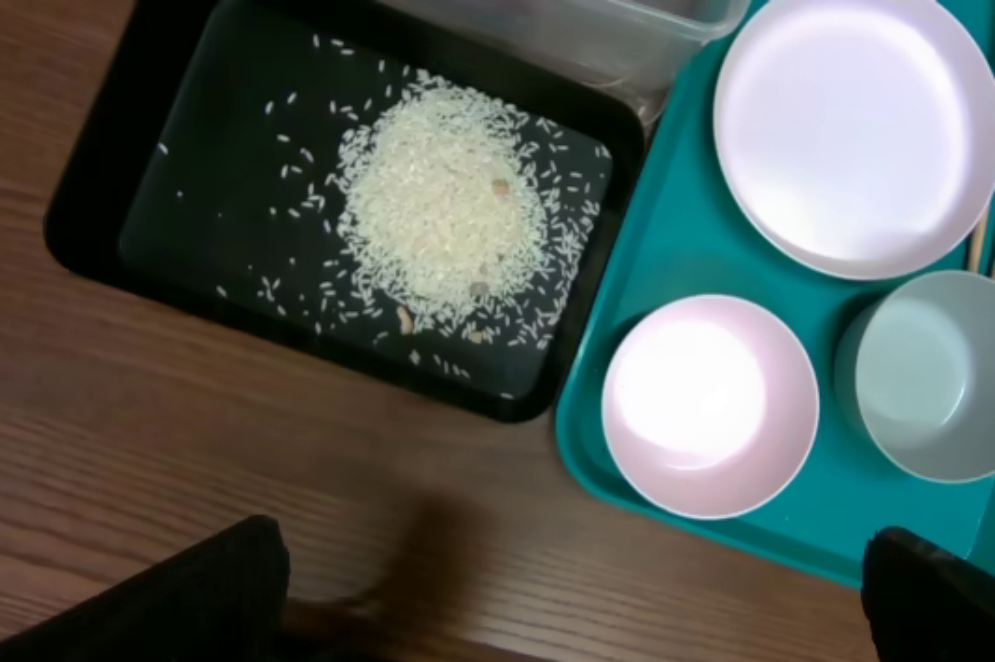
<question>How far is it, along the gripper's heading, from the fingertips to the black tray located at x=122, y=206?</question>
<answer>255 mm.</answer>
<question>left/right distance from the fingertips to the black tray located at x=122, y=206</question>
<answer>Left: 249 mm.</answer>
